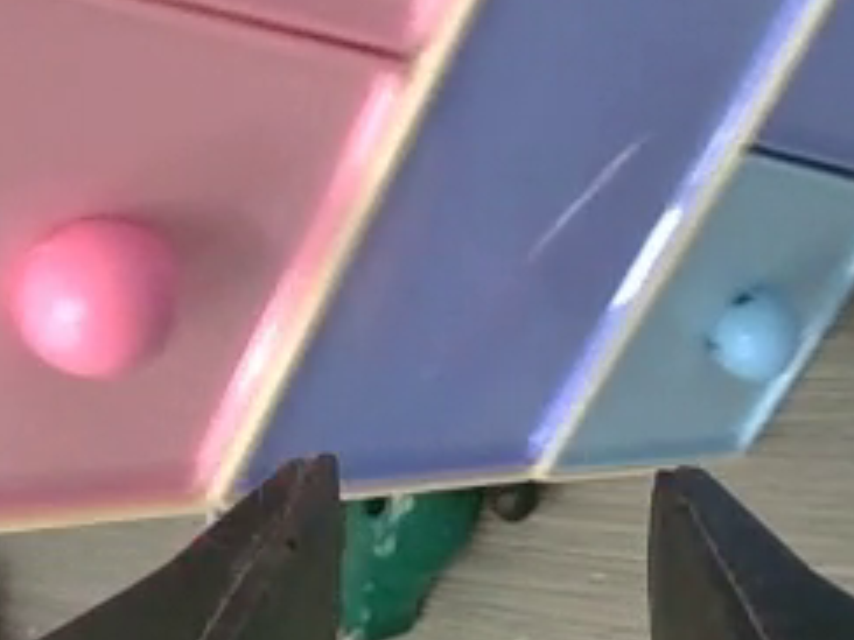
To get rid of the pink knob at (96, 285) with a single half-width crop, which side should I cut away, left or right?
Left.
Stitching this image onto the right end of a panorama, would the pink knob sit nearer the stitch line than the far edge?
Yes.
